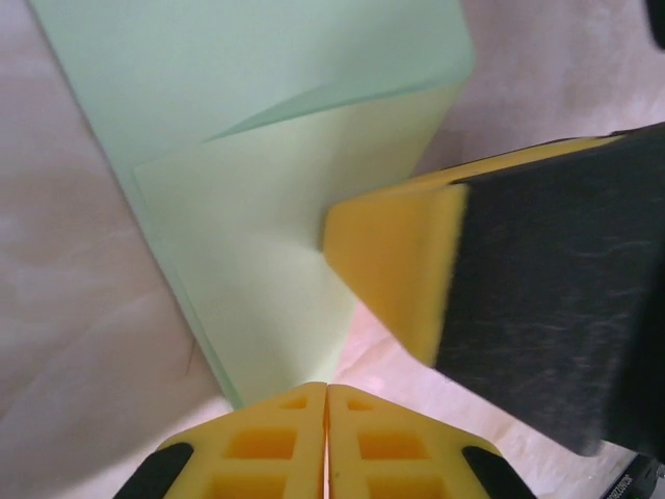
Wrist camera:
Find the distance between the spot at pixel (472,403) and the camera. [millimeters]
172 millimeters
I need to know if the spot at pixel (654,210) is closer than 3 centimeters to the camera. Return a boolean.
False
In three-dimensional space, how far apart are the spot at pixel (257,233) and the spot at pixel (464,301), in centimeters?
4.9 centimeters
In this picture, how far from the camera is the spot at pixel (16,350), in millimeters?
71 millimeters
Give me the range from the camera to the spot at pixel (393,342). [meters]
0.131 meters
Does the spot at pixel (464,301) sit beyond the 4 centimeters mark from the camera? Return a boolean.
True
